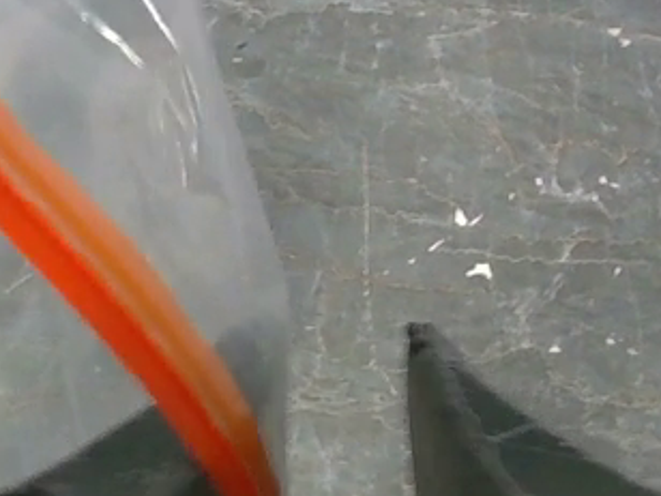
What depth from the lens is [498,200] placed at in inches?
14.78

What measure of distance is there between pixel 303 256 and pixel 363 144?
0.06m

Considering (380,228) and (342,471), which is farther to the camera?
(380,228)

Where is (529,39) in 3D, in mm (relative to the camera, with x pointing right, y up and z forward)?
(95, 100, 399)

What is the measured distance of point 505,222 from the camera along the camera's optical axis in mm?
373

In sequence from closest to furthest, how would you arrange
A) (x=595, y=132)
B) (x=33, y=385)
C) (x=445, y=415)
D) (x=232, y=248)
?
1. (x=445, y=415)
2. (x=33, y=385)
3. (x=232, y=248)
4. (x=595, y=132)

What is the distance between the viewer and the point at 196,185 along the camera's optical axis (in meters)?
0.36

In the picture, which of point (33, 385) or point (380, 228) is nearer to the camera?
point (33, 385)

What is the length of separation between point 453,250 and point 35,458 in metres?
0.19

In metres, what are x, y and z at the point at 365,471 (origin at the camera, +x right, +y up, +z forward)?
(0.014, -0.090, 0.338)

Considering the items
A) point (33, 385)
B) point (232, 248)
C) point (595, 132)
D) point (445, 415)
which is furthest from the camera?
point (595, 132)

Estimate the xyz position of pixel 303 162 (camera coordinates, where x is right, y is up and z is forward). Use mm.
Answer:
(-12, 38, 367)

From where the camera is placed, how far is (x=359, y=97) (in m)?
0.38

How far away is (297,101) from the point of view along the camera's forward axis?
374 millimetres

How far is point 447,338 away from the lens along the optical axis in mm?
356

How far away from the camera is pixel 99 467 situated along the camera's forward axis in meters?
0.09

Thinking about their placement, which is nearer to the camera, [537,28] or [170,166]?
[170,166]

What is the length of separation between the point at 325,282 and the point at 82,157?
11.5 centimetres

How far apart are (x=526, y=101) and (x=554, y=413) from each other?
14.3 centimetres

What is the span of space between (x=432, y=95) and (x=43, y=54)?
0.566 ft

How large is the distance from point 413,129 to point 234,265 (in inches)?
4.00

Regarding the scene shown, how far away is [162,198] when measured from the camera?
353mm

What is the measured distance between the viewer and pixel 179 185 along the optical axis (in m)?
0.35
